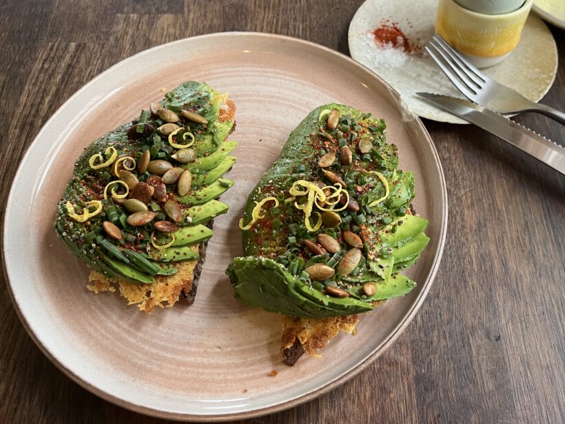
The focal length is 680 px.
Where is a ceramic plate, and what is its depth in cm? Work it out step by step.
Location: (216, 326)
Endpoints: (84, 385), (348, 61)
Size in the image = √((348 − 84)² + (385 − 61)²) = 418 px
True size ≈ 21.4 cm
Depth = focal length × true size / size in the image = 680 × 21.4 / 418 = 34.8 cm
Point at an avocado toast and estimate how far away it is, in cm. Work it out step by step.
Location: (329, 230)
Endpoints: (288, 364), (362, 114)
Size in the image = √((362 − 288)² + (364 − 114)²) = 261 px
True size ≈ 12.8 cm
Depth = focal length × true size / size in the image = 680 × 12.8 / 261 = 33.3 cm
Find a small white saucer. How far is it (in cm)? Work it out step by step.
Location: (421, 65)
Endpoints: (349, 26), (554, 76)
Size in the image = √((554 − 349)² + (76 − 26)²) = 211 px
True size ≈ 13.8 cm
Depth = focal length × true size / size in the image = 680 × 13.8 / 211 = 44.5 cm
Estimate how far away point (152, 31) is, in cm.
46.8
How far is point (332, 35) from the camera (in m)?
0.467
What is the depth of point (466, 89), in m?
0.423
